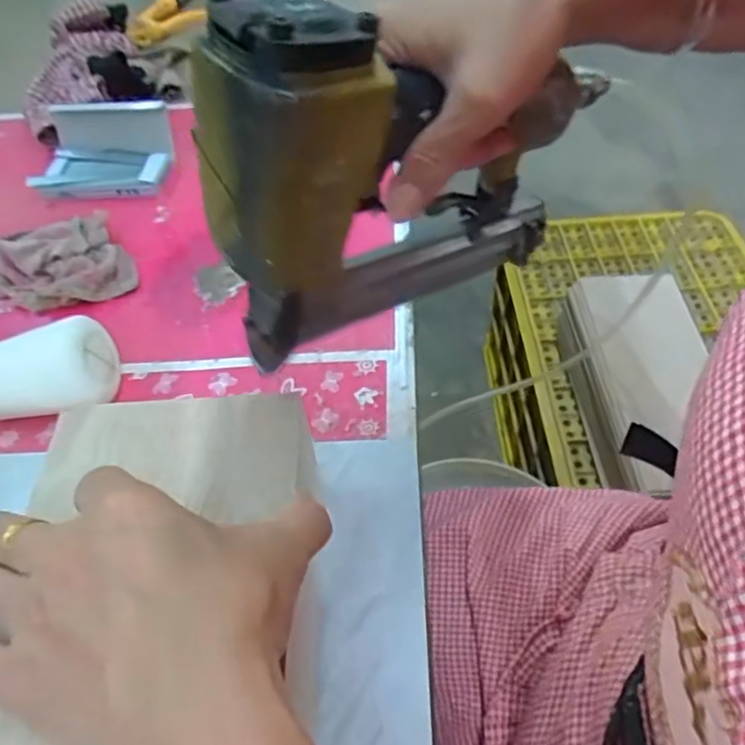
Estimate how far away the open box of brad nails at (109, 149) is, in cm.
66.6
